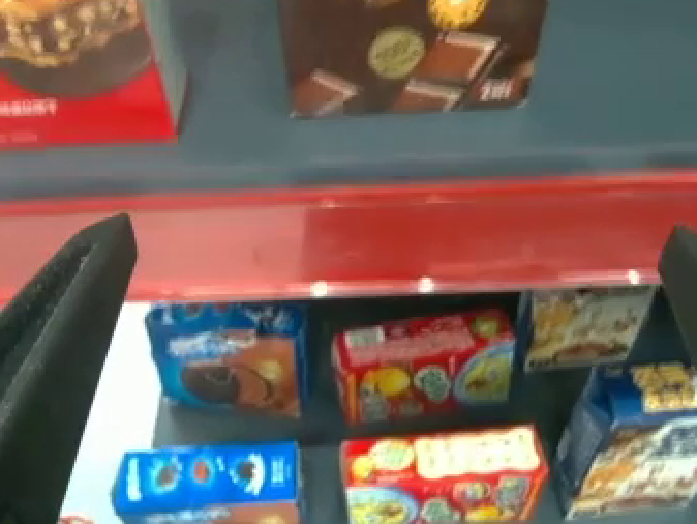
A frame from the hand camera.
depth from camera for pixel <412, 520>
Its depth is about 52.9 cm.
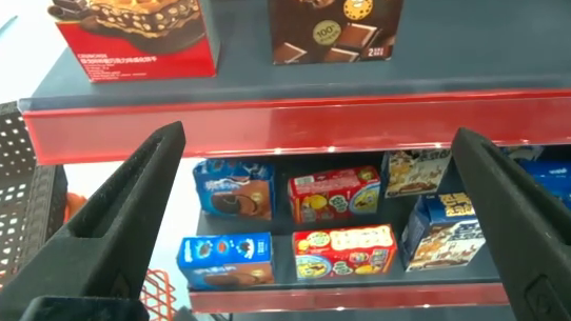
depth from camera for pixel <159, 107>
Its depth is about 24.2 cm.
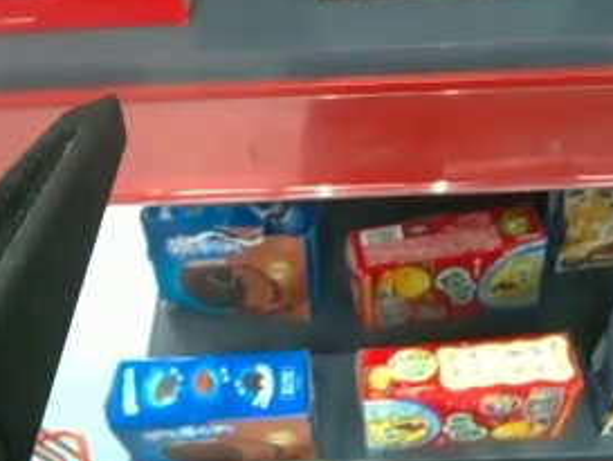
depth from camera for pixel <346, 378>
Its depth is about 59.1 cm.
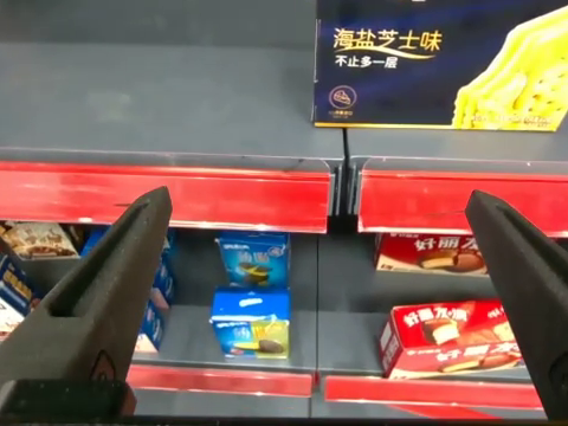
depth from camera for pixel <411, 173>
Its depth is about 23.5 cm.
